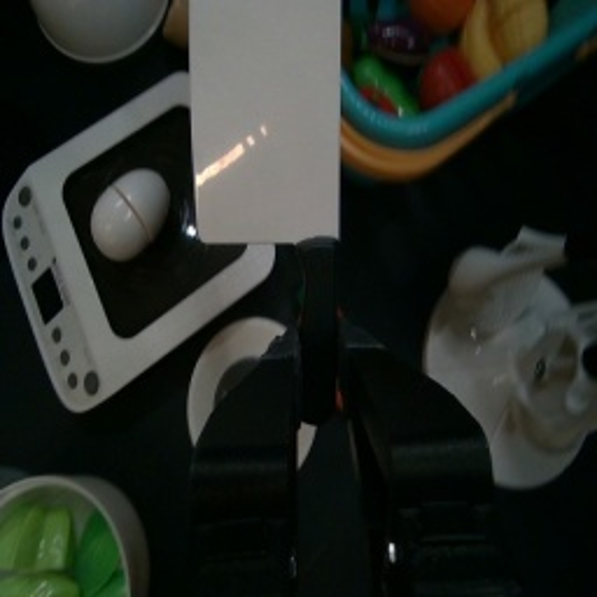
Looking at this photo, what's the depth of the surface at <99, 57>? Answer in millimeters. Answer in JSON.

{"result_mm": 327}

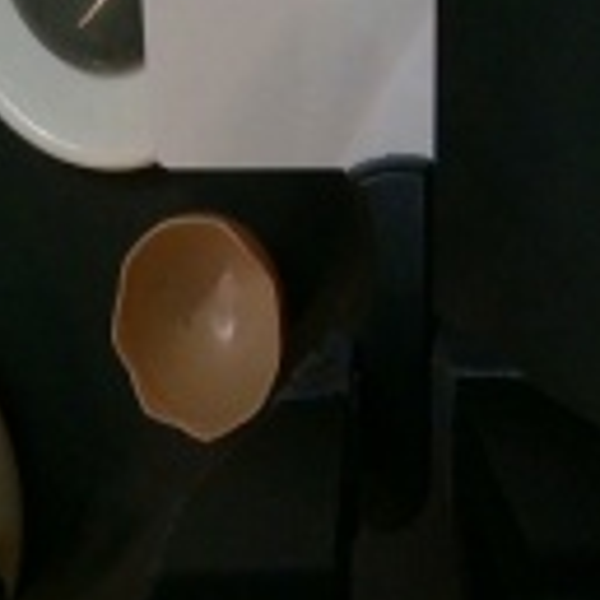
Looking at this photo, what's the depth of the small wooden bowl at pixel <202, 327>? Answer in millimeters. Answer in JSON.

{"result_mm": 192}

